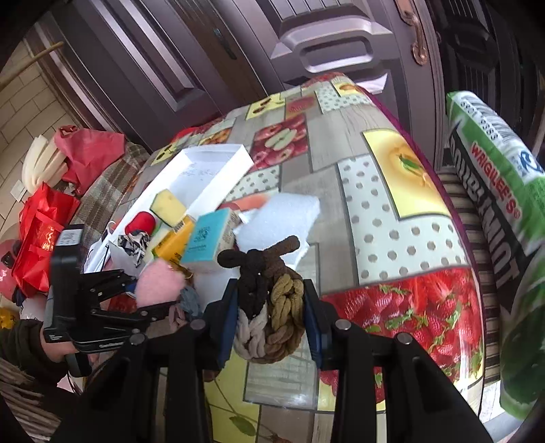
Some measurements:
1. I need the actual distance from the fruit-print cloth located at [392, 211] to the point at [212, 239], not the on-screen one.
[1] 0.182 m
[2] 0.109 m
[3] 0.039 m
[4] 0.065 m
1
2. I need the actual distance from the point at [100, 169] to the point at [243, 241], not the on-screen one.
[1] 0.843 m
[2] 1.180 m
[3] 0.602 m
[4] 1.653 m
1
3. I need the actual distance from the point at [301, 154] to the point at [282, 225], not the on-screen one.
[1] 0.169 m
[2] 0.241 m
1
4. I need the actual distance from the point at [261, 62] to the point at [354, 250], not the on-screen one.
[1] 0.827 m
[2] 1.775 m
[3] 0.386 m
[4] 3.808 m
1
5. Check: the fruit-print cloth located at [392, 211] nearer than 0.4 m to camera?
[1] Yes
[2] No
1
